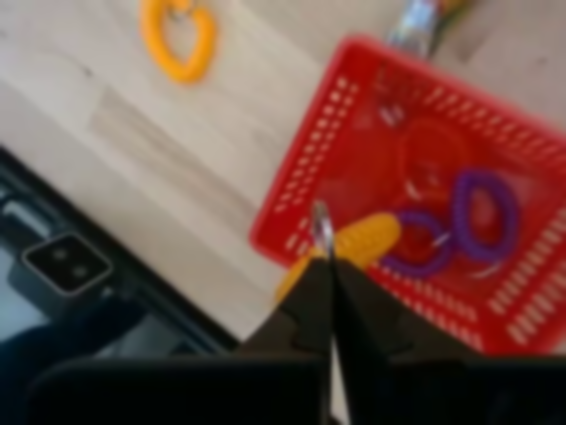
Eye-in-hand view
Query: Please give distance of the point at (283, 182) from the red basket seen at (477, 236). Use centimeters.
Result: 11.9 cm.
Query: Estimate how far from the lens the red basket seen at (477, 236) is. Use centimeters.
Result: 21.6 cm.
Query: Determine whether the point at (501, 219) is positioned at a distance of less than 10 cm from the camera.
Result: Nope.
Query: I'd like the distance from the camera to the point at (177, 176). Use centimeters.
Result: 26.2 cm.
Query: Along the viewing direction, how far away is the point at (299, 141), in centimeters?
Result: 17.6 cm.
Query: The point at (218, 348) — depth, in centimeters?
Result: 28.4 cm.
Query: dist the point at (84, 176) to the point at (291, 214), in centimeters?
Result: 16.4 cm.
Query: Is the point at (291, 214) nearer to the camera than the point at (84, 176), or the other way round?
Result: The point at (291, 214).
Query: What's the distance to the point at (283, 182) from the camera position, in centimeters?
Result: 18.5 cm.
